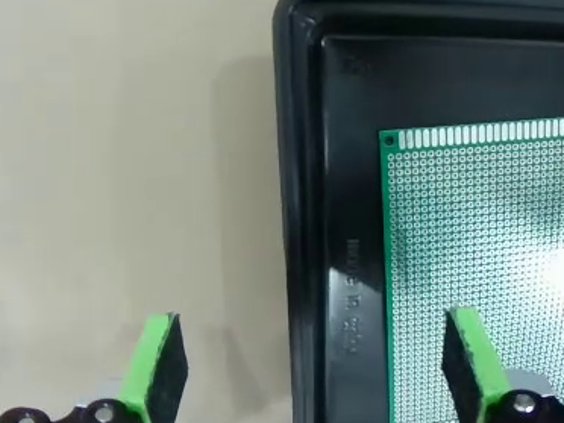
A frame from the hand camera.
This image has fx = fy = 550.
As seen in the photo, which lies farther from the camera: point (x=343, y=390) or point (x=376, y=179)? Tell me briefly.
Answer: Point (x=343, y=390), by depth.
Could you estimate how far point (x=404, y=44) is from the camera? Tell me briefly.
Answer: Around 0.151 meters.
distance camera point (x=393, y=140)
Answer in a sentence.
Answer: The camera is 0.161 meters from point (x=393, y=140).
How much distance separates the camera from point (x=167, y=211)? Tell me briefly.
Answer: About 0.172 meters.
